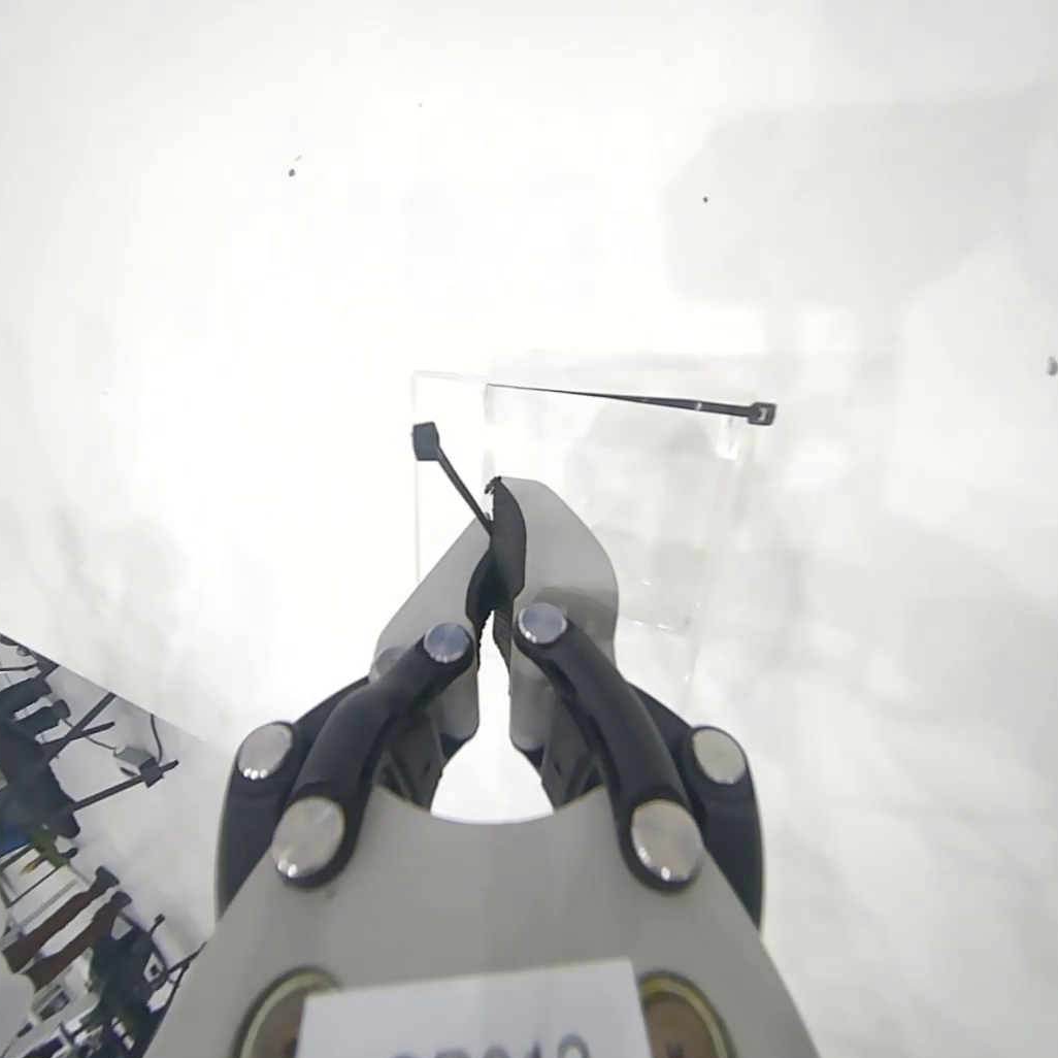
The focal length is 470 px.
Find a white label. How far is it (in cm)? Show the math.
Position in the image: (543, 1026)
Opposite edges: (301, 1023), (642, 1023)
Span in the image = 642 - 301 = 341 px
Real span: about 3.2 cm
Depth = focal length * real span / span in the image = 470 * 3.2 / 341 = 4.4 cm
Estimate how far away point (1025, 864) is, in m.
0.143
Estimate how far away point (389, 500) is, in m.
0.208
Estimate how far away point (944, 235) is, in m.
0.111
